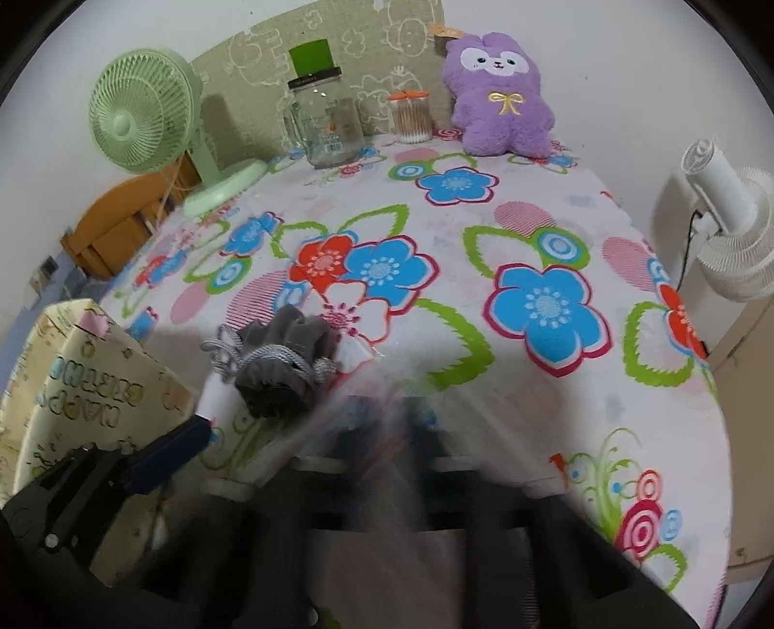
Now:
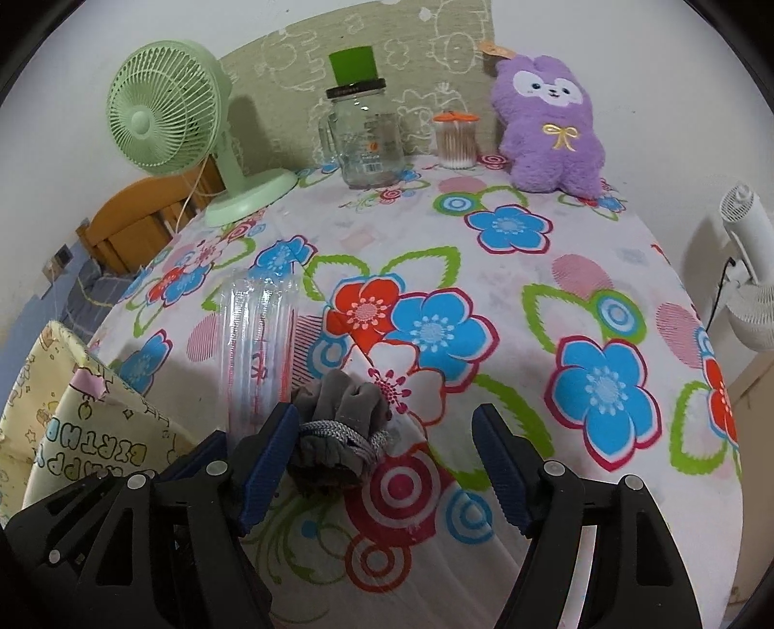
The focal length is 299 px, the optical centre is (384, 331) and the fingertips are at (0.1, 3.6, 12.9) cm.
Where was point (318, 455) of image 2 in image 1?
[264, 376]
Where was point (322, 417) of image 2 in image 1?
[270, 343]
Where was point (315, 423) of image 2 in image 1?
[263, 348]
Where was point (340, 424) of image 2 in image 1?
[286, 348]
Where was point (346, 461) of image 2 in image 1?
[288, 381]
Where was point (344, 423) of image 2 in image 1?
[290, 348]
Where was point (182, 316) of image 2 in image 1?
[165, 292]
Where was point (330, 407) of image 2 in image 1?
[279, 335]
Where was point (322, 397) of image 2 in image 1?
[273, 328]
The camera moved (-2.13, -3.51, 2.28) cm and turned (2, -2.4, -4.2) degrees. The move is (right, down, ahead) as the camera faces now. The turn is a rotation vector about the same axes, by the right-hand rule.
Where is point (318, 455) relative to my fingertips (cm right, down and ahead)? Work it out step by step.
In image 1: (264, 376)
Lens distortion: too large to triangulate
Depth ≈ 11.7 cm
Right of the camera ≈ -2.8 cm
Down from the camera ≈ 5.3 cm
From the fingertips = (right, down, depth) - fingertips = (-2.8, 5.3, 11.7) - (0.1, 3.6, 12.9) = (-2.9, 1.7, -1.2) cm
Is that point where the fingertips would close? maybe
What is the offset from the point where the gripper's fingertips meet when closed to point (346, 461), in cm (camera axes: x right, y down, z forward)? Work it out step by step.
In image 1: (288, 381)
Lens distortion: too large to triangulate
Depth ≈ 11.7 cm
Right of the camera ≈ -1.6 cm
Down from the camera ≈ 5.5 cm
From the fingertips = (right, down, depth) - fingertips = (-1.6, 5.5, 11.7) - (0.1, 3.6, 12.9) = (-1.7, 1.9, -1.2) cm
Is that point where the fingertips would close? maybe
